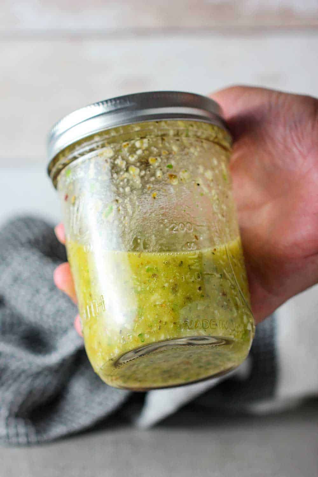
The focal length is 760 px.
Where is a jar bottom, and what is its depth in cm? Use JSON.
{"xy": [175, 363], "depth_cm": 31.1}
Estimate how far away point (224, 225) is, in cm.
30.3
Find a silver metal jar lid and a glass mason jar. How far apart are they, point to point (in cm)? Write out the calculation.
Silver metal jar lid: pixel (130, 115), depth ~ 29.0 cm
Glass mason jar: pixel (153, 239), depth ~ 28.5 cm
Gap across the image ~ 4.8 cm
Depth gap = 29.0 - 28.5 = 0.5 cm
Total distance = sqrt(gap across the image**2 + depth gap**2) = sqrt(4.8**2 + 0.5**2) = 4.8 cm
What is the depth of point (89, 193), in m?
0.295
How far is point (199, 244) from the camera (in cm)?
28.9
